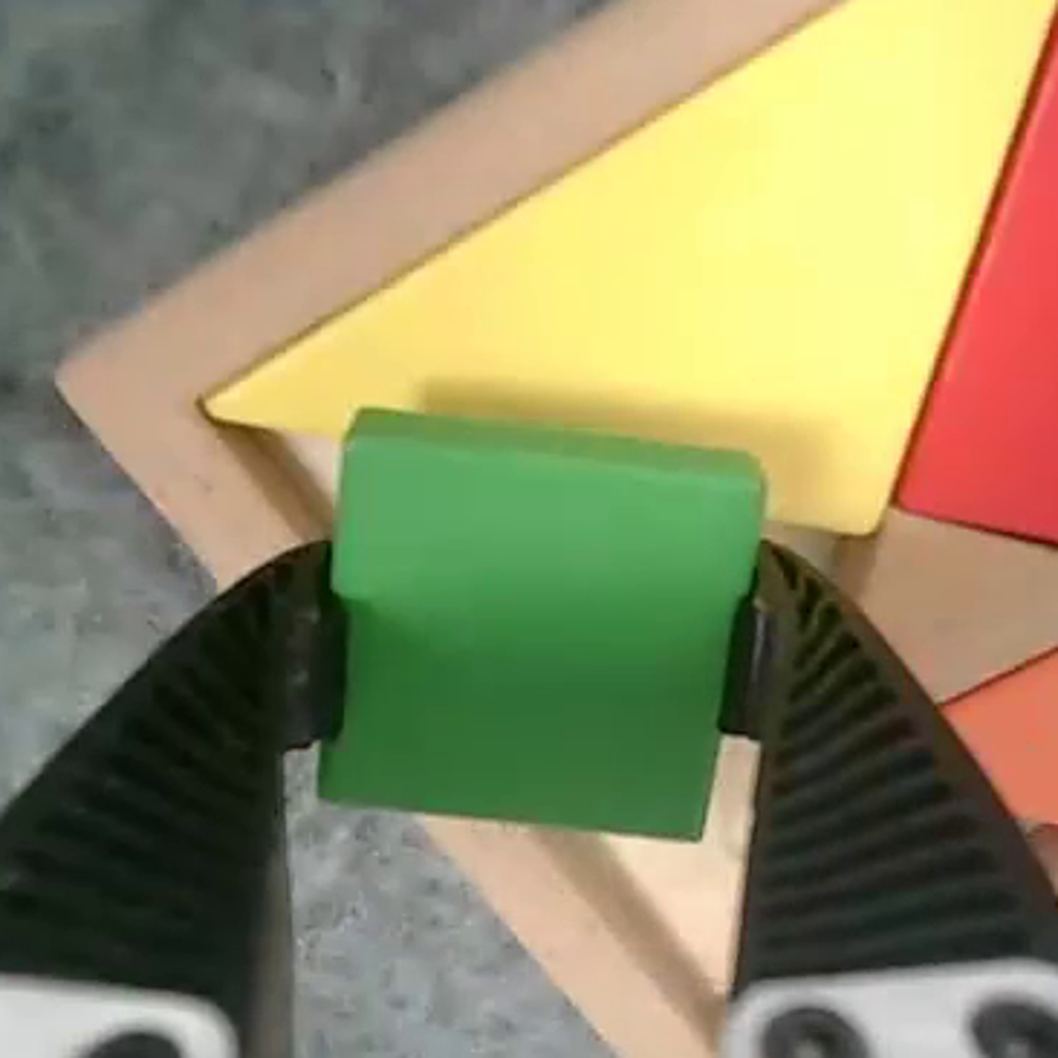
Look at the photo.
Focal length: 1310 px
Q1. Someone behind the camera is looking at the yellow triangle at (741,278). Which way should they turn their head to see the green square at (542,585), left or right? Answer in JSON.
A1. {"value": "left"}

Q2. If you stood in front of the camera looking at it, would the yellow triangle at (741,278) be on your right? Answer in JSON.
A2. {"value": "no"}

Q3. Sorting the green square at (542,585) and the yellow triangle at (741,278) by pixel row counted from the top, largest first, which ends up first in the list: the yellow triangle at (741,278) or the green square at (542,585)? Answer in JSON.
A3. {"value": "the green square"}

